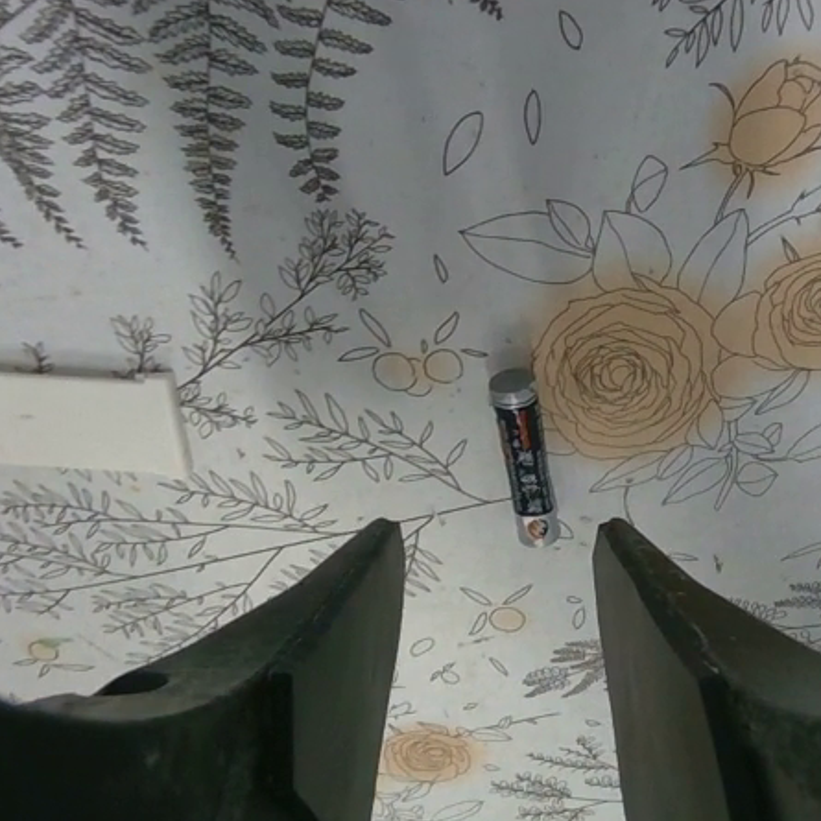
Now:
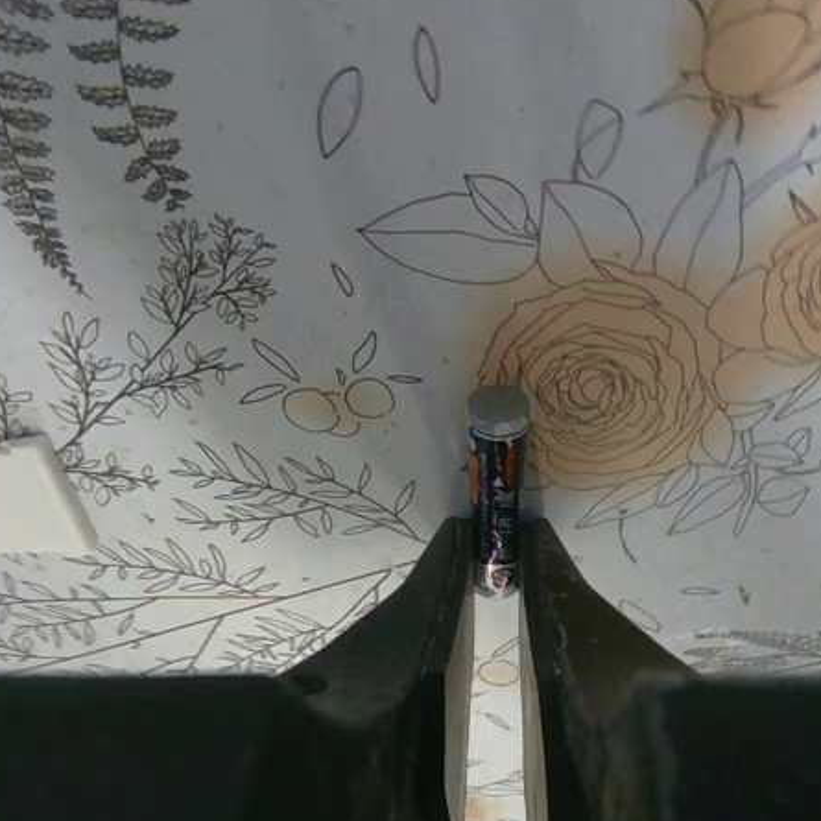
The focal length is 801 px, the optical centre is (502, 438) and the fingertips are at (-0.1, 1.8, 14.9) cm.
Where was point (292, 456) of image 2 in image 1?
[371, 409]
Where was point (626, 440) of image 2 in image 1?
[639, 419]
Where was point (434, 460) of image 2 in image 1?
[486, 423]
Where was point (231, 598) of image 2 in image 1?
[293, 531]
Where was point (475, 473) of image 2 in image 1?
[501, 435]
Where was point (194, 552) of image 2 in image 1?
[271, 486]
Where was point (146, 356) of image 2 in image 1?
[272, 314]
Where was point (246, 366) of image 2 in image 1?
[350, 330]
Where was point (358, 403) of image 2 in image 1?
[434, 369]
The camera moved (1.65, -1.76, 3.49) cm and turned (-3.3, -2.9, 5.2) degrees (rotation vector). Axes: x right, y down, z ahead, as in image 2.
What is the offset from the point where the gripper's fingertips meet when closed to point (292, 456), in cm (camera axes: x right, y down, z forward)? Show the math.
Match in image 1: (371, 409)
Lens distortion: small
With the camera's turn undone = (371, 409) rotated by (3.3, 2.9, -5.2) degrees = (408, 373)
Shift in x = 408 - 292 = 116 px
Pixels from centre = 408 - 502 = -94 px
Depth = (focal length · move right - pixels from centre · move ahead) / shift = (801 · 1.65 - (-94) · 3.49) / 116 = (1321.65 - (-328.06)) / 116 = 1649.71 / 116 = 14.2 cm
Right of the camera = (x - centre x) · depth / focal length = (292 - 502) · 14.2 / 801 = -3.7 cm
Down from the camera = (y - centre y) · depth / focal length = (456 - 438) · 14.2 / 801 = 0.3 cm
From the fingertips = (right, down, depth) - fingertips = (-3.7, 0.3, 14.2) - (-0.1, 1.8, 14.9) = (-3.6, -1.5, -0.7) cm
Between the fingers? maybe
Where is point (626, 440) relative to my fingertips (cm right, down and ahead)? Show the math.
Match in image 1: (639, 419)
Lens distortion: small
With the camera's turn undone = (639, 419) rotated by (3.3, 2.9, -5.2) degrees = (677, 358)
Shift in y = 358 - 440 = -82 px
Pixels from centre = 358 - 438 = -80 px
Depth = (focal length · move down - pixels from centre · move ahead) / shift = (801 · (-1.76) - (-80) · 3.49) / (-82) = (-1409.76 - (-279.2)) / (-82) = -1130.56 / (-82) = 13.8 cm
Right of the camera = (x - centre x) · depth / focal length = (626 - 502) · 13.8 / 801 = 2.1 cm
Down from the camera = (y - centre y) · depth / focal length = (440 - 438) · 13.8 / 801 = 0.0 cm
From the fingertips = (right, down, depth) - fingertips = (2.1, 0.0, 13.8) - (-0.1, 1.8, 14.9) = (2.2, -1.8, -1.1) cm
Between the fingers? no
